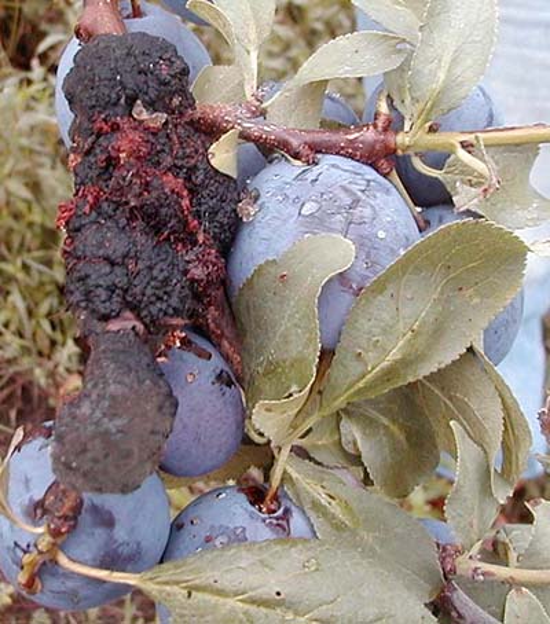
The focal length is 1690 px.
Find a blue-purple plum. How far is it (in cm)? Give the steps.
Position in the image: (325, 213)
Opposite edges: (239, 227), (417, 227)
Span in pixels = 417 - 239 = 178 px
True span: about 3.4 cm
Distance = focal length * true span / span in pixels = 1690 * 3.4 / 178 = 32.3 cm
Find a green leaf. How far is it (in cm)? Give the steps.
Position in the image: (286, 329)
Opposite edges: (261, 430), (308, 238)
Span in pixels = sqrt((308 - 261)^2 + (430 - 238)^2) = 198 px
True span: about 3.8 cm
Distance = focal length * true span / span in pixels = 1690 * 3.8 / 198 = 32.4 cm
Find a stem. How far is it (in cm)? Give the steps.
Position in the image: (300, 140)
Opposite edges: (190, 118), (393, 151)
Span in pixels = sqrt((393 - 190)^2 + (151 - 118)^2) = 206 px
True span: about 4.0 cm
Distance = focal length * true span / span in pixels = 1690 * 4.0 / 206 = 32.8 cm
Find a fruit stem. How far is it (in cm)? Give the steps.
Position in the image: (95, 571)
Opposite edges: (55, 560), (136, 583)
Span in pixels = sqrt((136 - 55)^2 + (583 - 560)^2) = 84 px
True span: about 1.6 cm
Distance = focal length * true span / span in pixels = 1690 * 1.6 / 84 = 32.2 cm
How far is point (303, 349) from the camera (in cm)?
31.9
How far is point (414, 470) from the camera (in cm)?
35.7
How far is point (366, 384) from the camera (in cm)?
33.1
